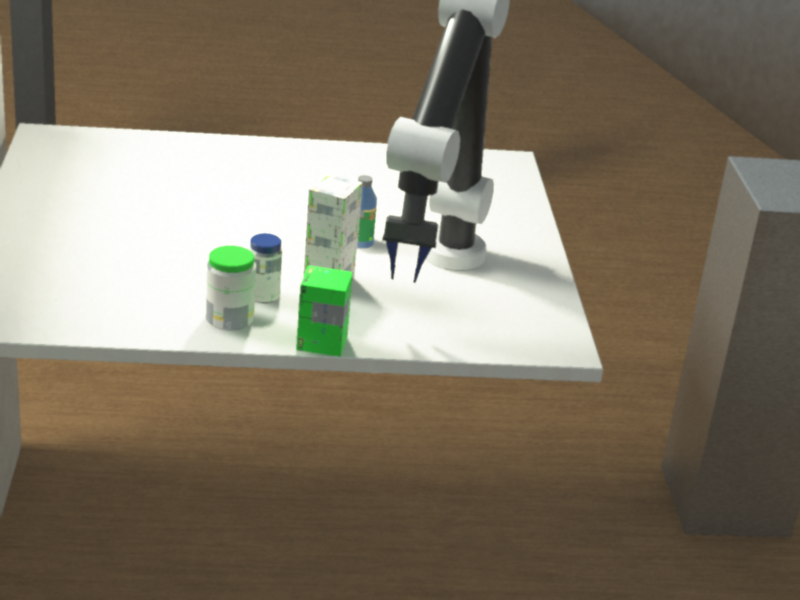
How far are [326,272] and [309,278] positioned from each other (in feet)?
0.124

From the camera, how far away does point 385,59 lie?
6.280 m

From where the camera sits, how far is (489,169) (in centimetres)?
325.5

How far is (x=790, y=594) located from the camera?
345.0 centimetres

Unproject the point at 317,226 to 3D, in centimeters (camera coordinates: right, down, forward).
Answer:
(-15.0, -13.3, 265.8)

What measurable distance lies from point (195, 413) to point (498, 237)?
124.9 centimetres

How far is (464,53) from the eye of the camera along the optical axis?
8.235 ft

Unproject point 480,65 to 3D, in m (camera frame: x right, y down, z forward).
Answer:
(0.143, -0.417, 2.607)

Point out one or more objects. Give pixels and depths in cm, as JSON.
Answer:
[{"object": "box", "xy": [324, 311], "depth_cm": 248.6}]

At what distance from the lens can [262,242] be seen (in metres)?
2.615

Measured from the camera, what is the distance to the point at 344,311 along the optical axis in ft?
8.154

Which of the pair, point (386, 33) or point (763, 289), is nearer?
point (763, 289)

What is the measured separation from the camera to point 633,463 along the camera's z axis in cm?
385.5

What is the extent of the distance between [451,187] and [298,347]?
46.9cm

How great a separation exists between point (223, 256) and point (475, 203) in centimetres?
51.4

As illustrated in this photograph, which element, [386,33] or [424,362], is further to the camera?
[386,33]

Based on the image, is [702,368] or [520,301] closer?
[520,301]

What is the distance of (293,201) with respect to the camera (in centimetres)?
303.3
